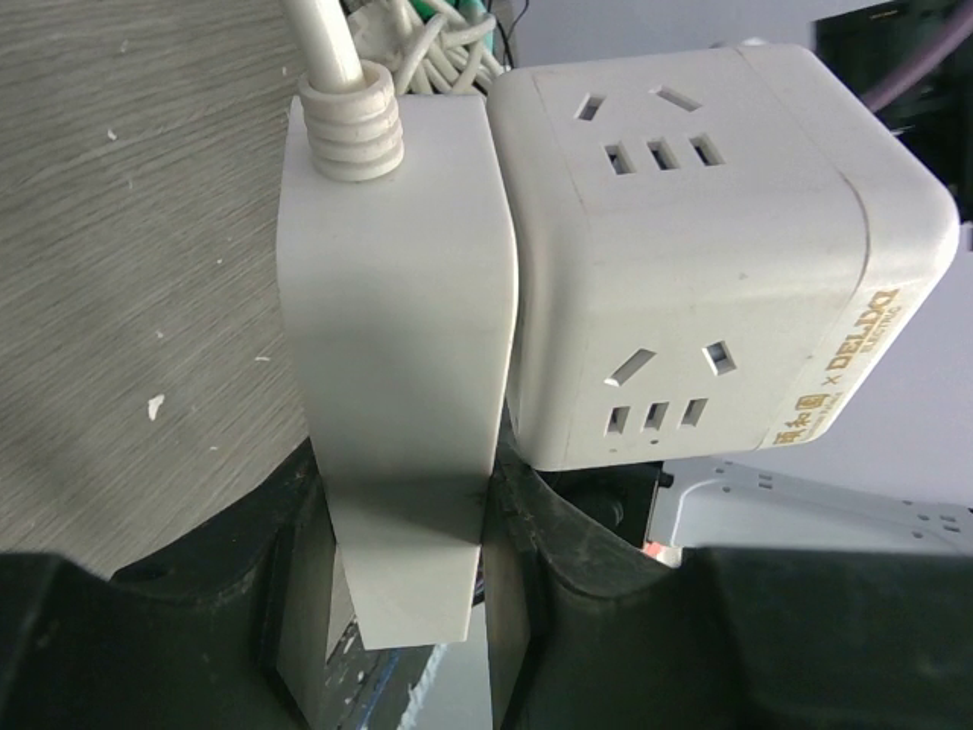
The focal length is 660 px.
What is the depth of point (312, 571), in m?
0.110
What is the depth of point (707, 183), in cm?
9.1
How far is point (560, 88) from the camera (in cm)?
10.7
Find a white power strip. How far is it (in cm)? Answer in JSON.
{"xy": [700, 259], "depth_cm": 8.7}
